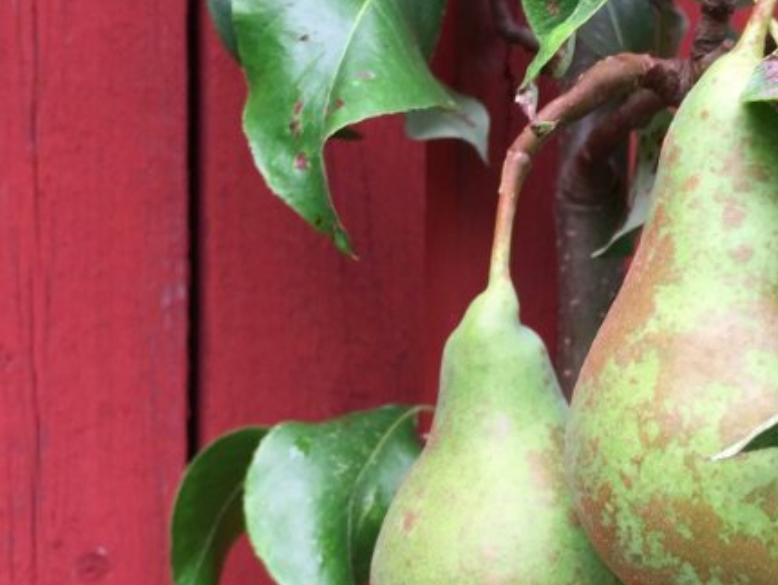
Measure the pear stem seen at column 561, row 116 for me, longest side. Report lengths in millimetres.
61 mm
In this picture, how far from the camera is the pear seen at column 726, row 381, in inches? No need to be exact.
15 in
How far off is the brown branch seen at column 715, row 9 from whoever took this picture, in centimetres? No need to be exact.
46 cm
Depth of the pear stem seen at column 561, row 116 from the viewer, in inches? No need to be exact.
18 in
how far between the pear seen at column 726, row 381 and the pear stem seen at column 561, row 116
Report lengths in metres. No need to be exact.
0.10 m
